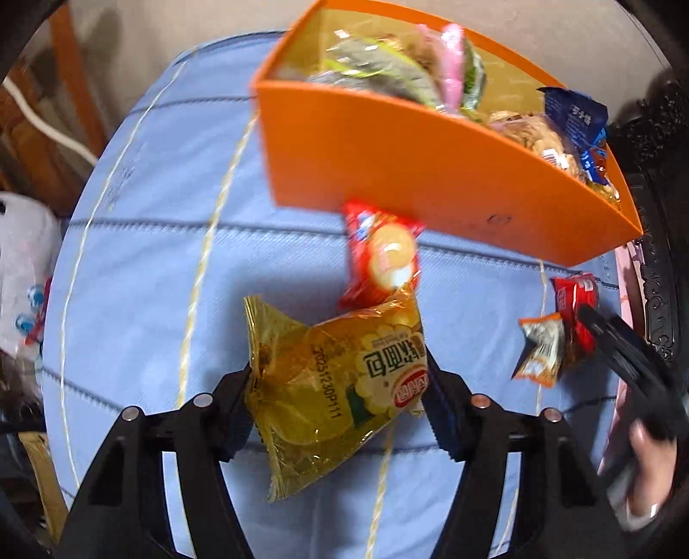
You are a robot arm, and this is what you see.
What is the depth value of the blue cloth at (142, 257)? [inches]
7.1
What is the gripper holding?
It is holding a yellow plastic-wrapped snack package.
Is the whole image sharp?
No, some parts are blurry.
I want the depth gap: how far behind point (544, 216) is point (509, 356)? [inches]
1.7
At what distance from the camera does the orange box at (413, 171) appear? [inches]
5.3
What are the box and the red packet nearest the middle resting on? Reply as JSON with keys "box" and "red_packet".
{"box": "blue cloth", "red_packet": "blue cloth"}
